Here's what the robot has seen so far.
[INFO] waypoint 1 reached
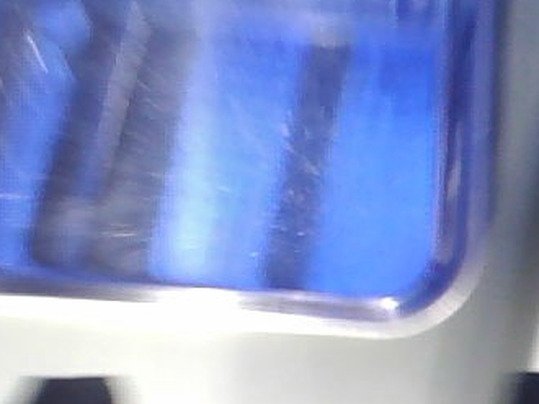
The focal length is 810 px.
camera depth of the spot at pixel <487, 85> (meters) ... 0.25
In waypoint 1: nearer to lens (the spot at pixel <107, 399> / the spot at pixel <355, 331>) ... spot at pixel <107, 399>
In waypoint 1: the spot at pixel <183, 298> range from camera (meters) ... 0.24
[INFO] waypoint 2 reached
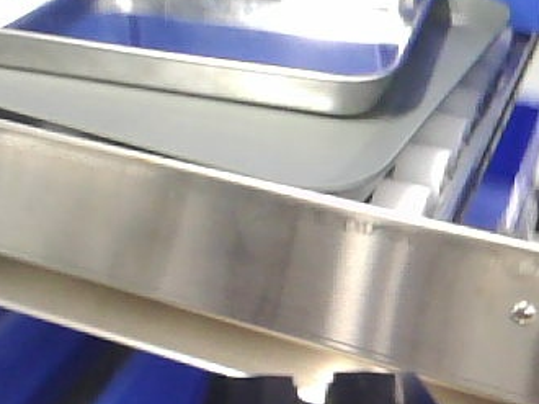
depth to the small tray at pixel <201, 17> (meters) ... 0.52
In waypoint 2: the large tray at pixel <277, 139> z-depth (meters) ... 0.35
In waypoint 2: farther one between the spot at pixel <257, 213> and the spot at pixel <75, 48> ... spot at pixel <75, 48>
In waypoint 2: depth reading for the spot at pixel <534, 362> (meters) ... 0.27
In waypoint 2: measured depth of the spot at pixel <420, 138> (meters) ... 0.37
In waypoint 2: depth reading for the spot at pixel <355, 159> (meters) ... 0.34
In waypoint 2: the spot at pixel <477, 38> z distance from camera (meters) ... 0.45
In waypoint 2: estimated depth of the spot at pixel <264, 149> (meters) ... 0.35
